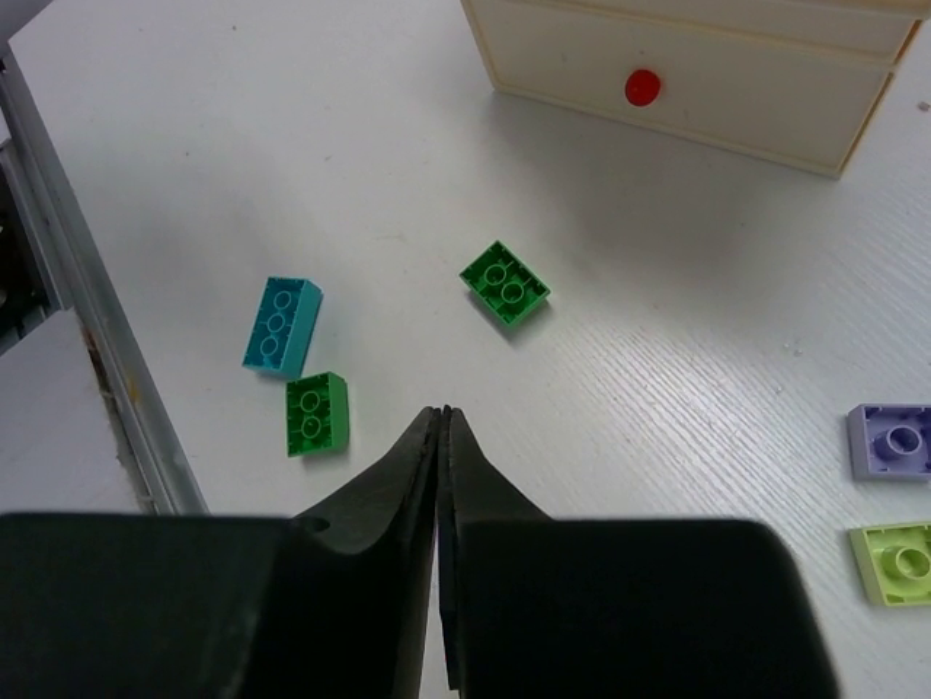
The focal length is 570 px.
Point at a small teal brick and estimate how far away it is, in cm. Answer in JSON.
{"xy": [277, 350], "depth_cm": 36.8}
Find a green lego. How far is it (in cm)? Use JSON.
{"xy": [499, 277], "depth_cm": 34.3}
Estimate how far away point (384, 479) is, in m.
0.096
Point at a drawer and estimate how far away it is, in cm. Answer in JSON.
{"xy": [758, 98], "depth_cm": 28.9}
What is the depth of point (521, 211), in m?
0.366
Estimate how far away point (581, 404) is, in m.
0.318
